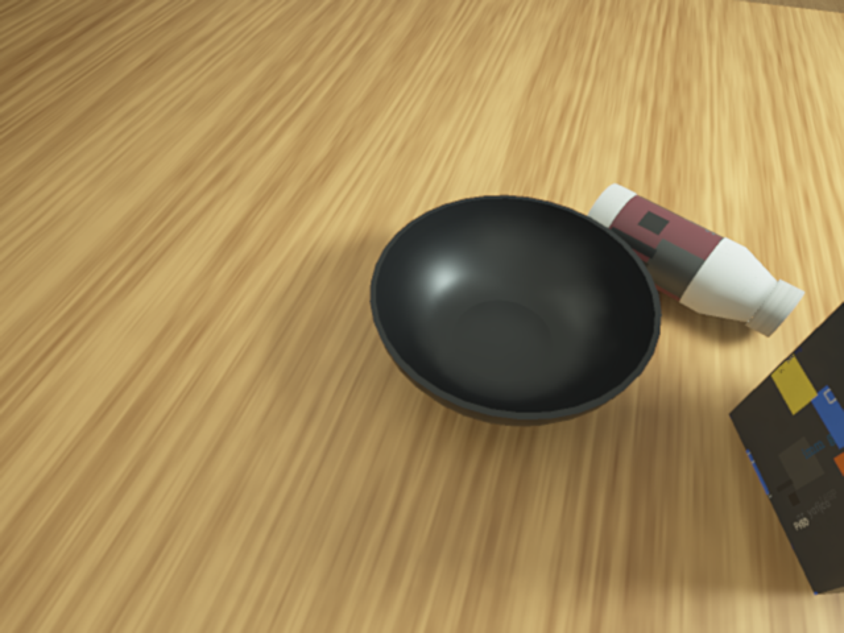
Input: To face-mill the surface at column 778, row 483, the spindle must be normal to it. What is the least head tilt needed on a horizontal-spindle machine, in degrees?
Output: 0
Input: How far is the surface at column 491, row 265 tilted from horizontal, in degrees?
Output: 40
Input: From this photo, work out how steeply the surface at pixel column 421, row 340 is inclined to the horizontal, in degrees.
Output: 37
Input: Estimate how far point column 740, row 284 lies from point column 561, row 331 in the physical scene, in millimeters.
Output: 97
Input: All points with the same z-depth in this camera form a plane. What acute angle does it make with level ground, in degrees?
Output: 37
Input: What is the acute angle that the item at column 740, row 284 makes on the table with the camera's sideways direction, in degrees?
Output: 43
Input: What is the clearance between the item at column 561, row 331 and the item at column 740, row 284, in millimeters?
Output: 18
